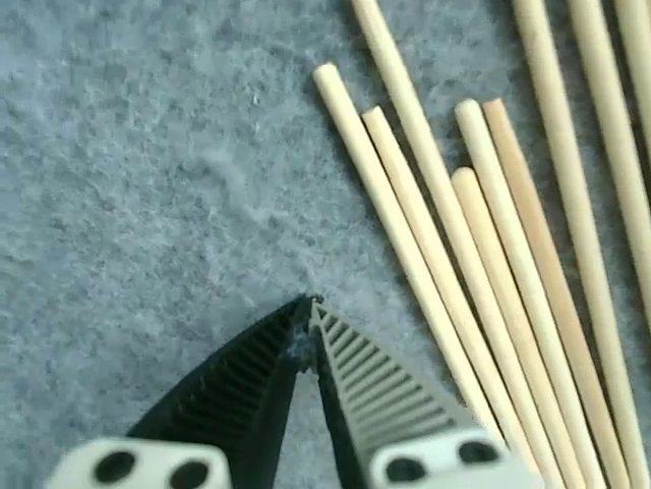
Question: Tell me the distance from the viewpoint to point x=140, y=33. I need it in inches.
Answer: Around 4.2 in

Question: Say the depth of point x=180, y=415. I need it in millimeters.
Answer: Around 86 mm

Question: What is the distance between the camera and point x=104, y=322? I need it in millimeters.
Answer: Around 128 mm

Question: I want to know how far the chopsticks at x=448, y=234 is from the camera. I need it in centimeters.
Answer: Around 12.0 cm

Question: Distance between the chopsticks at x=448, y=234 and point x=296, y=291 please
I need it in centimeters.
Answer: Around 4.3 cm

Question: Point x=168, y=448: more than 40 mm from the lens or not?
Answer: Yep

